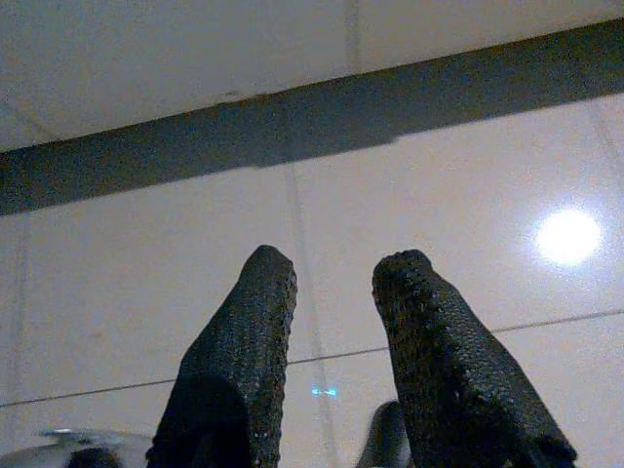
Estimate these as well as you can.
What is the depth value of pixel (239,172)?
0.784 meters
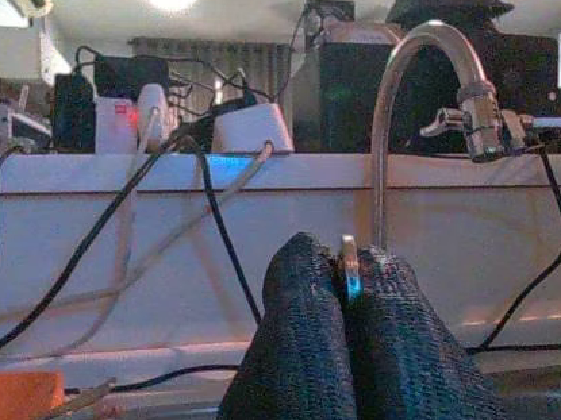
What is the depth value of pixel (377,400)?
0.062 meters
